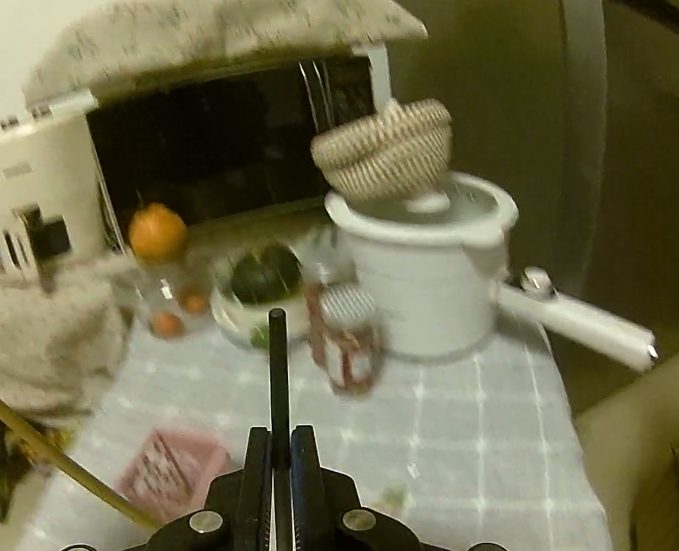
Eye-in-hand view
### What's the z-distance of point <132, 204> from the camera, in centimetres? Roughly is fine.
58 centimetres.

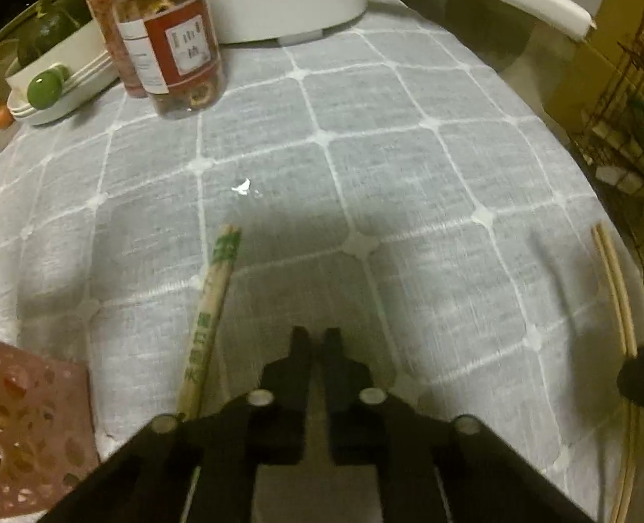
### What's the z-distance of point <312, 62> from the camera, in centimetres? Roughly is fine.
20 centimetres.

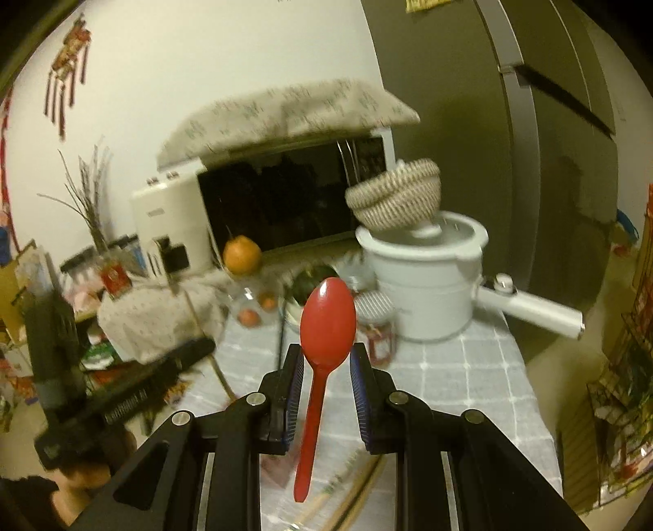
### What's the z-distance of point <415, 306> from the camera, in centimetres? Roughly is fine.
38 centimetres.

